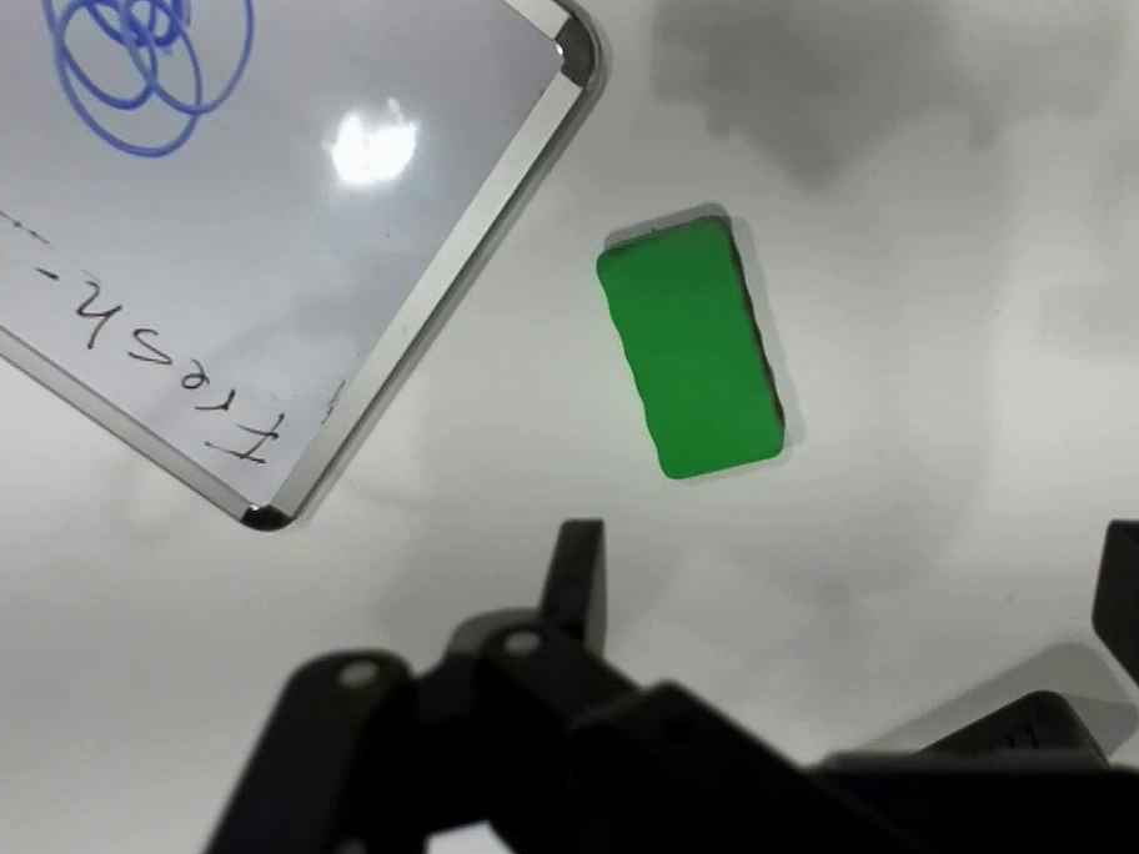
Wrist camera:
Question: For someone behind the camera facing the same way, is the board at column 200, row 182 on their right-hand side?
Answer: no

Question: Trimming one side off the image so that the board at column 200, row 182 stays in, which side goes, the left or right?
Answer: right

